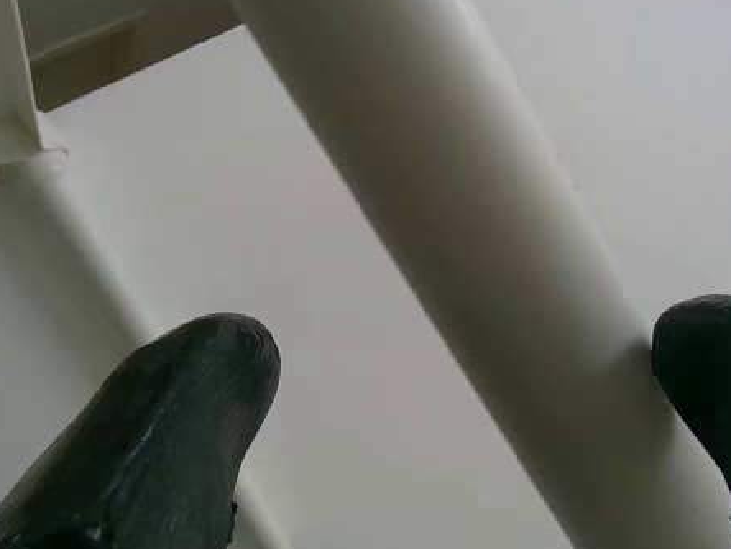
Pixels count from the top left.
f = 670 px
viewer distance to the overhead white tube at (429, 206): 81mm
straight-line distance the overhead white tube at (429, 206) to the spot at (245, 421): 37mm
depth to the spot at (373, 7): 76mm
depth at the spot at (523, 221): 84mm
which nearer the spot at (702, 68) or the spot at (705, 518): The spot at (705, 518)
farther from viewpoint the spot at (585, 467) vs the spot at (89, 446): The spot at (585, 467)
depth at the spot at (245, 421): 88mm
